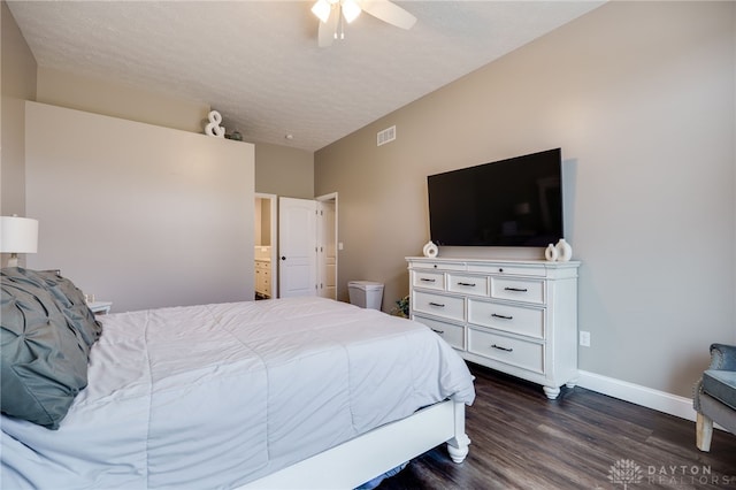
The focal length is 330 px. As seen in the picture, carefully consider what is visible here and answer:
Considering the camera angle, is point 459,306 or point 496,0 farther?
point 459,306

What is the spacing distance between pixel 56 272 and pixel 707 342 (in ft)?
14.0

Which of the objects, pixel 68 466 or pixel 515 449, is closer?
pixel 68 466

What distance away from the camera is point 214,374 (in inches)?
46.1

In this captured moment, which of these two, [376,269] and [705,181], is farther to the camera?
[376,269]

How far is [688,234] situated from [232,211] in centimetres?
444

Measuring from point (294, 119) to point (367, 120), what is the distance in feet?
3.38

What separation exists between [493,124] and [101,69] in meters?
4.06

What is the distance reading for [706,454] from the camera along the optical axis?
5.80 ft

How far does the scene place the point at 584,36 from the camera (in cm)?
260

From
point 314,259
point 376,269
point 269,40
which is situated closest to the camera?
point 269,40

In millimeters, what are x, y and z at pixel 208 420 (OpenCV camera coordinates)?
(-524, 578, 1080)

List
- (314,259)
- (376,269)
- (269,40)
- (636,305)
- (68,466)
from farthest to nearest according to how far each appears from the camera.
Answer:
(314,259) → (376,269) → (269,40) → (636,305) → (68,466)

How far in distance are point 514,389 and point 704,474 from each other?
3.67 ft

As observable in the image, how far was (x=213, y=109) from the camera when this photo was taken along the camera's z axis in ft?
14.1

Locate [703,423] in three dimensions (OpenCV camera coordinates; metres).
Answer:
(1.80, 0.96, 1.77)

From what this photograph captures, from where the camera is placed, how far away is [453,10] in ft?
8.29

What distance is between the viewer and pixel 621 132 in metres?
2.42

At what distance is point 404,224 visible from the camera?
4312mm

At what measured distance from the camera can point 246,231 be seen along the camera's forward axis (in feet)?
14.5

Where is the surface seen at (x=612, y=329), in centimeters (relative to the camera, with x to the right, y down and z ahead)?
(185, 64, 248)

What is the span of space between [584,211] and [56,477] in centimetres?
322

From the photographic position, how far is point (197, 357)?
1.34 m
